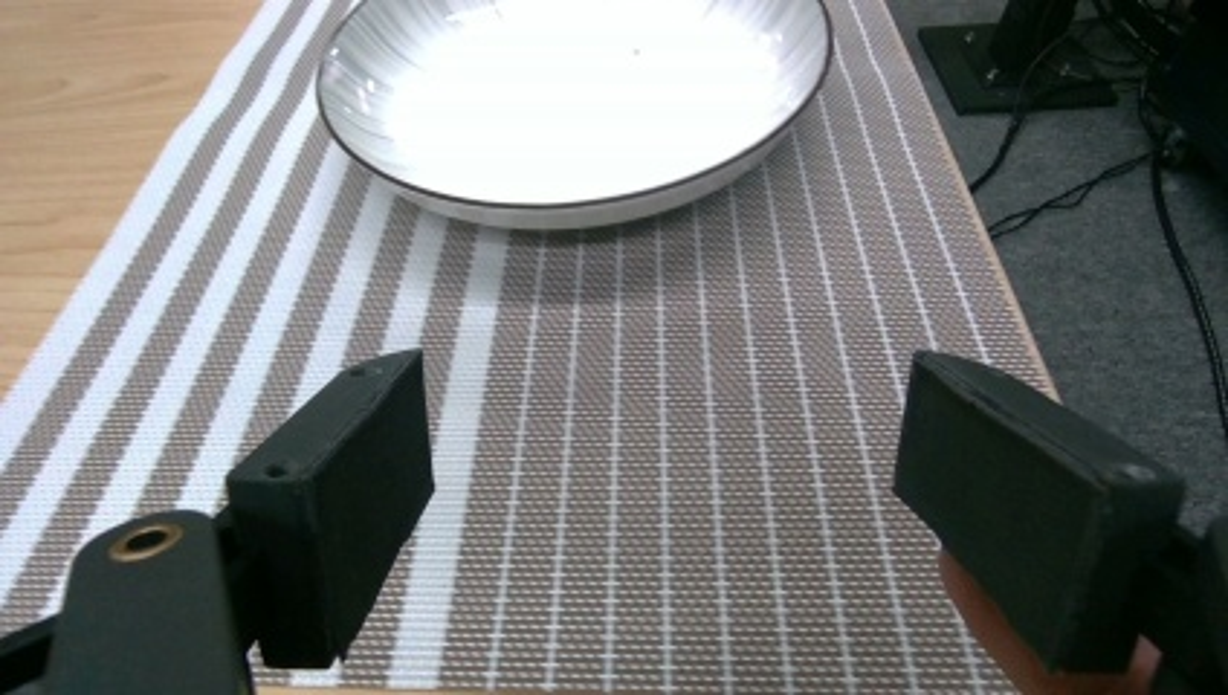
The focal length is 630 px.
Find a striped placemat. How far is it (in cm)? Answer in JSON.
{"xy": [667, 542], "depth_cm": 15.1}
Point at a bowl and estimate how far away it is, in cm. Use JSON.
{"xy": [548, 114], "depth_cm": 24.2}
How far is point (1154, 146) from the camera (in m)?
1.14
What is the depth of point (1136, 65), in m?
1.27
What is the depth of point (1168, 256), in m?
1.01
